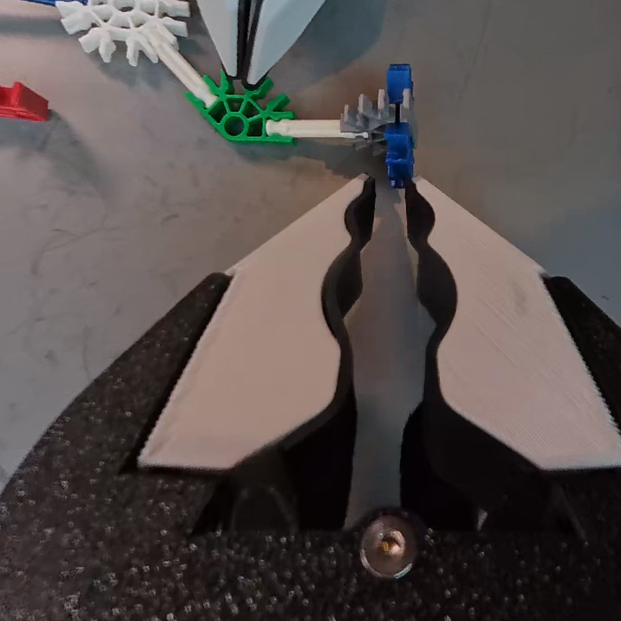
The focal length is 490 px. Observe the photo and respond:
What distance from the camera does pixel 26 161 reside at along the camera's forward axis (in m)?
0.16

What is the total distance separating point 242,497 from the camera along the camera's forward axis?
0.07 m

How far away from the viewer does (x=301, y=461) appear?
7.3cm

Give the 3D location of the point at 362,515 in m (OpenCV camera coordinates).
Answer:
(0.018, 0.059, 0.157)

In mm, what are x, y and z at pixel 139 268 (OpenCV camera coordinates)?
(-50, -15, 162)

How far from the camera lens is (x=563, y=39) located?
171 millimetres

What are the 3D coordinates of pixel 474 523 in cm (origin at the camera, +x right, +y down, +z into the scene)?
(5.2, 6.4, 15.6)

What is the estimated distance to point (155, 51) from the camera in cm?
16.0

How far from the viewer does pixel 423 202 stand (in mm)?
116

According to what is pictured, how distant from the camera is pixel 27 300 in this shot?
0.16 metres

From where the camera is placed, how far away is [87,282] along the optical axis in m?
0.16

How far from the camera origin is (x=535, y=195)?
0.17 m
